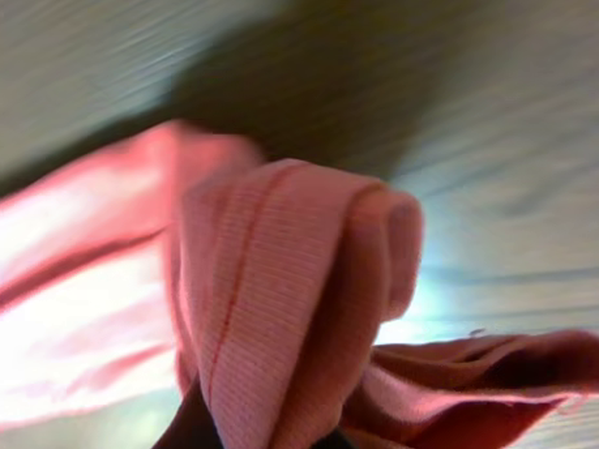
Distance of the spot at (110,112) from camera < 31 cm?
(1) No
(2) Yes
2
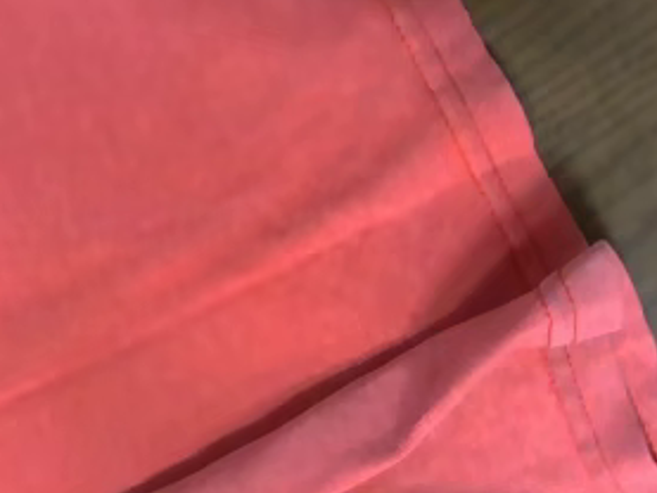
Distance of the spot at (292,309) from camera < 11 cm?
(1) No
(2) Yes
1
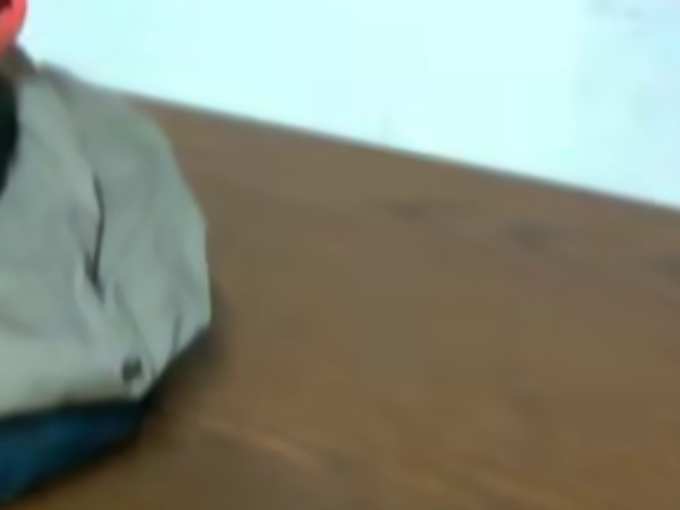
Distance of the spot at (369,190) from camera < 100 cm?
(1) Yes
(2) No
1
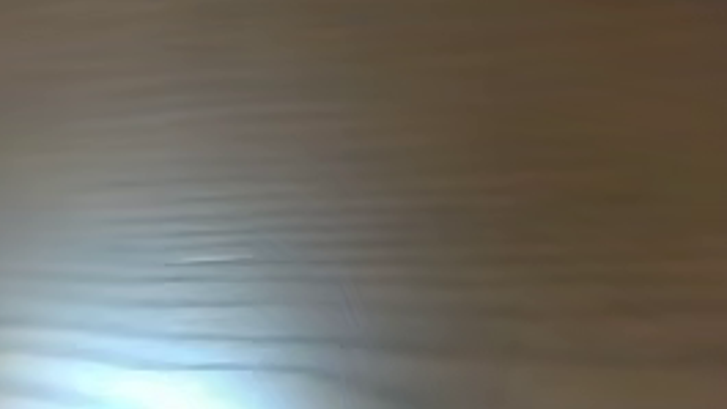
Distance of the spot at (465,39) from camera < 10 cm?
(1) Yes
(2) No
2
